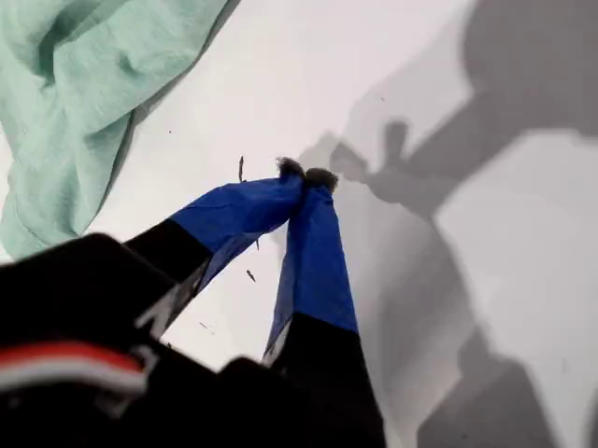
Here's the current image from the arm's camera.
**Out of the point at 161,214 and the point at 167,47, which is closer in?**
The point at 167,47

**Less than 10 centimetres from the camera: is that where the point at 160,78 is?**
No

**Tell me the distance from the camera to the point at 147,219. In cm, please. A rough figure will do. Spell it out.**
Twenty-six centimetres

**Not the pixel distance, the real one: how far is the point at 167,47 from the point at 160,78 (cm)? A rough figure will do. Spell it out.**
Two centimetres

**At what distance from the camera does the point at 170,53 appear (cm)? A rough figure will do. Spell it out.**
Twenty-one centimetres

**Roughly how far is the point at 161,214 from the point at 170,53 in the actual scene (cm)? A rough figure will do. Spell it out.**
Eight centimetres

